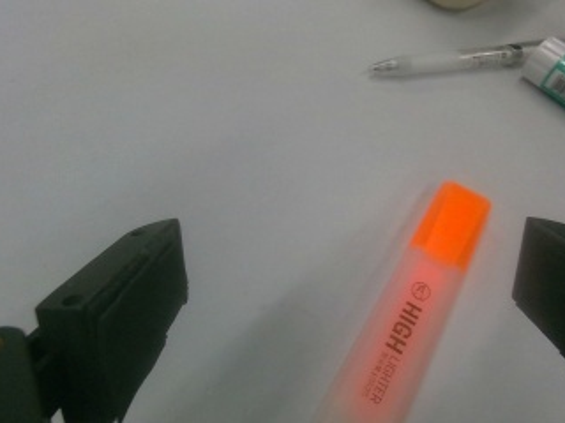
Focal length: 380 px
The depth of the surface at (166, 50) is 0.231 m.
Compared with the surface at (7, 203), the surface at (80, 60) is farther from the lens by 0.048 m.
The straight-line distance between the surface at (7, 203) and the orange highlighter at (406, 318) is 0.176 m.
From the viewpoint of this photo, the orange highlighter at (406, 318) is 0.144 m away.
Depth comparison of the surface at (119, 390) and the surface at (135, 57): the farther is the surface at (135, 57).
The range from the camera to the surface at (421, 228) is 0.160 m.
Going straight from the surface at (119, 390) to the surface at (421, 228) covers 0.129 m.
